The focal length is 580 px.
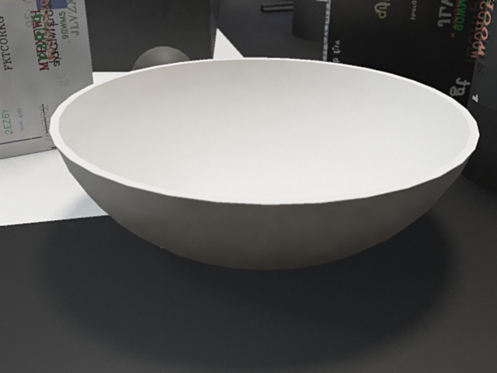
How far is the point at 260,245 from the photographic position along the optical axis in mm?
175

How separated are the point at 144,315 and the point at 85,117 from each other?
0.10m

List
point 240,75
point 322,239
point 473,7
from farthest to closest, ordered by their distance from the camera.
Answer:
point 473,7, point 240,75, point 322,239

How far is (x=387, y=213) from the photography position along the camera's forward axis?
17.5cm

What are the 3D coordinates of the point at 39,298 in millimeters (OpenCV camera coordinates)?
(-74, 40, 206)

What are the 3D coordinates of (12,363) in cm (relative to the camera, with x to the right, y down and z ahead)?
(-7.2, 5.4, 17.7)

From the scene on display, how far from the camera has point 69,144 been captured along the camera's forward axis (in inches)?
8.74

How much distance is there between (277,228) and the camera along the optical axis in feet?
0.55

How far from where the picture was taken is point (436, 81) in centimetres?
37.4

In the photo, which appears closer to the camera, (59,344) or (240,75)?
(59,344)

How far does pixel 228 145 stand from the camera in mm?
300

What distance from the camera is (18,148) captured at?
31.5cm

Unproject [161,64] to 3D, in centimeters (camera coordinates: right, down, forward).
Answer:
(-5.4, -7.6, 35.7)

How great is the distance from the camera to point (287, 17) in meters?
0.70

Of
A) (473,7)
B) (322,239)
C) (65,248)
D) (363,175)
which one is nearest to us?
(322,239)

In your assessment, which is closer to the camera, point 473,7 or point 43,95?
point 43,95

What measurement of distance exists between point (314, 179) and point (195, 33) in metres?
0.23

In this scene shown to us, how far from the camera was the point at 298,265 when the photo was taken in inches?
7.66

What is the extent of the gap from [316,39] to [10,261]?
0.43 m

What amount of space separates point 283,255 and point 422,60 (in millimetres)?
236

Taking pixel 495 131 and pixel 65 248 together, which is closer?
pixel 65 248

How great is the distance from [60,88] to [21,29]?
3.6 centimetres

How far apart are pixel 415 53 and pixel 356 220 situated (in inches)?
9.10
